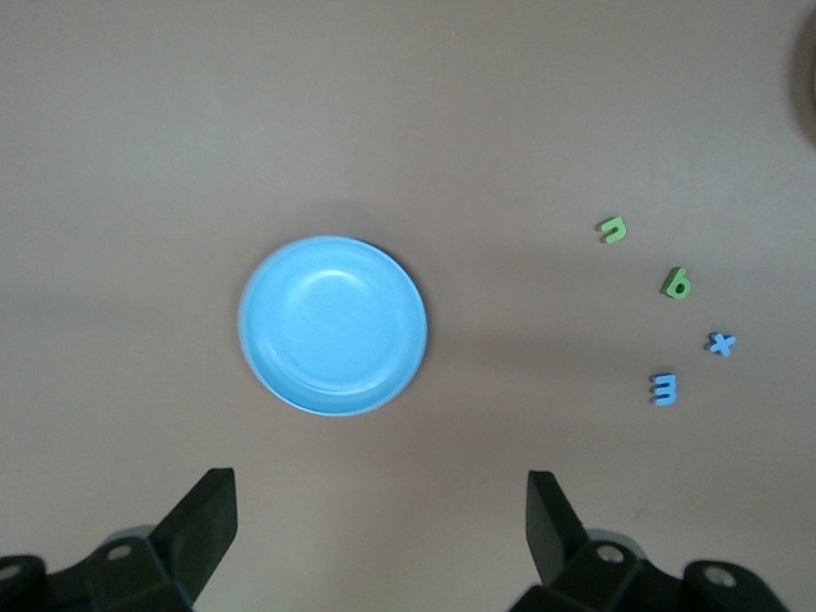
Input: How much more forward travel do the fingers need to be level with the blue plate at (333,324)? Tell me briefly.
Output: 39.2 cm more.
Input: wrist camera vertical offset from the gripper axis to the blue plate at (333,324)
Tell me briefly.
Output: Estimate: 1.3 cm up.
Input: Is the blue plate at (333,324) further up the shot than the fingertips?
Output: Yes.
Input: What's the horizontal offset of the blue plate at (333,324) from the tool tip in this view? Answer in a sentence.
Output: It comes to 7.8 cm left.
